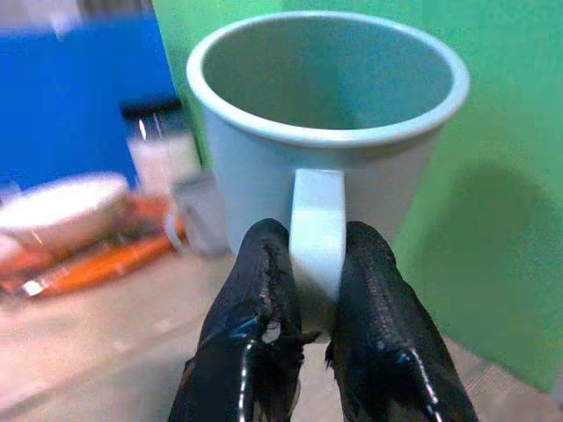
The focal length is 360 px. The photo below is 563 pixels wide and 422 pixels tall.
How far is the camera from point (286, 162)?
0.090 m

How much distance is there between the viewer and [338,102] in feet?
0.522

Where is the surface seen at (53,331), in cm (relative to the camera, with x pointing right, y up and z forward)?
(-21.9, -11.8, 34.1)

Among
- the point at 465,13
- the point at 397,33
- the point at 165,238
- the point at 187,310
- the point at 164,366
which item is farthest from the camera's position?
the point at 165,238

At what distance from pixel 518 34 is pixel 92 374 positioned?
35.2cm

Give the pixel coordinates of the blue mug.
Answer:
[326, 132]

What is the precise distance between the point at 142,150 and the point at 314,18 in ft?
1.686

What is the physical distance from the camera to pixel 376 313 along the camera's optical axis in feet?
0.199

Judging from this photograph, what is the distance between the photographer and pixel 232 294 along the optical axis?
0.207 ft

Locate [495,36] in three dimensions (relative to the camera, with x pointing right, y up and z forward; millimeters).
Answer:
(98, 78, 161)

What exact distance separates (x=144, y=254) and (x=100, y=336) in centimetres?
11.7

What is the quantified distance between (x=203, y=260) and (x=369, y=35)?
33.2 centimetres

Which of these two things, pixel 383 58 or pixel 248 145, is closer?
pixel 248 145

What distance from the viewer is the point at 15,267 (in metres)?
0.438

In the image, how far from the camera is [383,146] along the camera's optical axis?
85 mm

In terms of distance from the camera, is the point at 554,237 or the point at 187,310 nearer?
the point at 554,237

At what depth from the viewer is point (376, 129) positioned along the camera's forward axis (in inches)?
3.27

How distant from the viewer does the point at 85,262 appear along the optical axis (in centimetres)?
42.6
